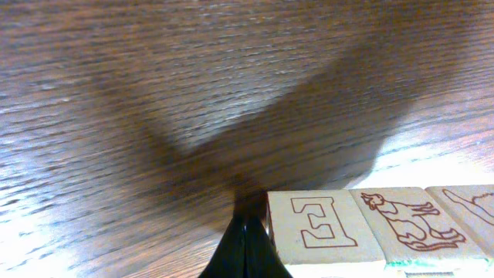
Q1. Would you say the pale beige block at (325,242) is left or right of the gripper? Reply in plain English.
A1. That's right.

